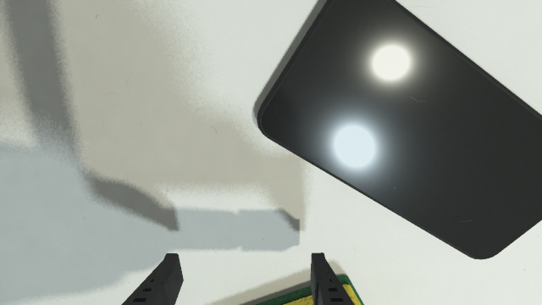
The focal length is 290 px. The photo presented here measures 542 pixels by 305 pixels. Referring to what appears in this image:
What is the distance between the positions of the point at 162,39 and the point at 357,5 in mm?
82

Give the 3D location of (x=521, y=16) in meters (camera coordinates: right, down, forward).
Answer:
(0.101, -0.055, 0.119)

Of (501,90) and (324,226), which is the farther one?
(324,226)

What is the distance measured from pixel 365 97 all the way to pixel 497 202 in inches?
3.55

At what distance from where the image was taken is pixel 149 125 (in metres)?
0.144

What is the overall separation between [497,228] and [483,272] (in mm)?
42

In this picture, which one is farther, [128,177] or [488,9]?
[128,177]

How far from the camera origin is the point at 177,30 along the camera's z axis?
0.125 metres

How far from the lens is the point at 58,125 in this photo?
0.145 meters

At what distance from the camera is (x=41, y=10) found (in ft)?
0.403

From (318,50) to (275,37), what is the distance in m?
0.020

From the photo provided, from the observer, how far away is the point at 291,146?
0.137m

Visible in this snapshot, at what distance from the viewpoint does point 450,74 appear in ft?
0.398

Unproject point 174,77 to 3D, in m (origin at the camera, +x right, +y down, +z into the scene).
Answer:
(-0.044, -0.034, 0.133)

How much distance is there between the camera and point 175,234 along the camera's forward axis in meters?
0.172

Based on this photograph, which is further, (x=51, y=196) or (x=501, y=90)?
(x=51, y=196)

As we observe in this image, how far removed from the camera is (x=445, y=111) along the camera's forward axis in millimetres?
128
